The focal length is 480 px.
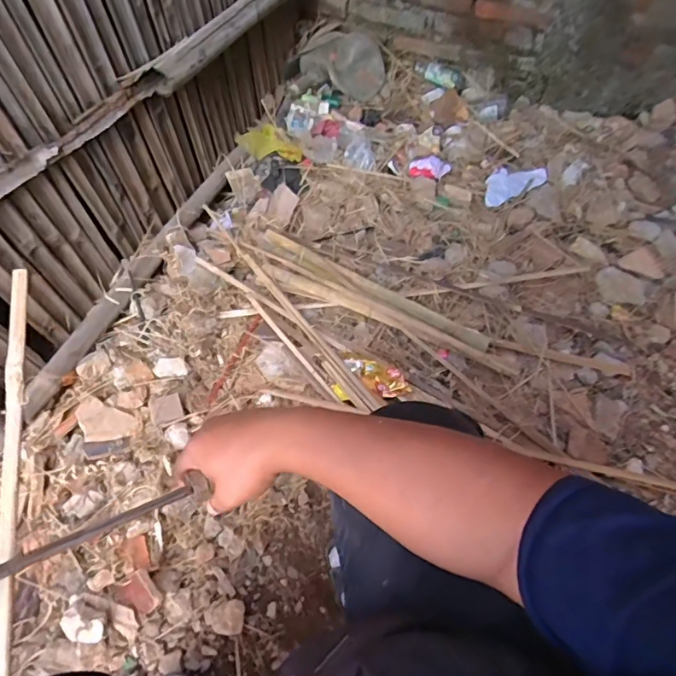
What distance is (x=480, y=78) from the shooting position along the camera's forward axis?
1.415m

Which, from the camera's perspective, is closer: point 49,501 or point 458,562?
point 458,562

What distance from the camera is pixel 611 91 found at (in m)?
1.419

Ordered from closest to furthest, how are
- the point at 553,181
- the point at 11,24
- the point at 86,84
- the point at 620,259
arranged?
the point at 11,24 < the point at 86,84 < the point at 620,259 < the point at 553,181

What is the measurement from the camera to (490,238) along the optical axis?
1.147m

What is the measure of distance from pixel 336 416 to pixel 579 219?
3.355 ft

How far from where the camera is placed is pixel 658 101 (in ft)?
4.614

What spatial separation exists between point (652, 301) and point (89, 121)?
1.155 metres

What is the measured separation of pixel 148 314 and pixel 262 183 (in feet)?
1.617

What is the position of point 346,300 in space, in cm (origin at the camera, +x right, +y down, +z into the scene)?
(1.9, -7.9, 102.6)

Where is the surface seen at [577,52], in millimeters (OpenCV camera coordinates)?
(667, -795, 1336)

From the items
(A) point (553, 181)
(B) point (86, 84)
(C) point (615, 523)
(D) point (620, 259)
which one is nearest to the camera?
(C) point (615, 523)

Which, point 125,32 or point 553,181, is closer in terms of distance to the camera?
point 125,32

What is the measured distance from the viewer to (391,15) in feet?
4.821

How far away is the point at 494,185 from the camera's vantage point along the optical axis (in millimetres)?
1221

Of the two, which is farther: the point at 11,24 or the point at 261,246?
the point at 261,246

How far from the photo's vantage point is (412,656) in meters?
0.319

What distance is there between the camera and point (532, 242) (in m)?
1.116

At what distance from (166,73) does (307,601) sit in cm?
100.0

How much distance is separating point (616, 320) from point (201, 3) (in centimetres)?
112.7

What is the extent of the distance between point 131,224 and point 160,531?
2.048 feet

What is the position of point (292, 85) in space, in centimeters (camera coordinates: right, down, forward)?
(-13.6, -75.3, 143.3)

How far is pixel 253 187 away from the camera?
4.079 ft
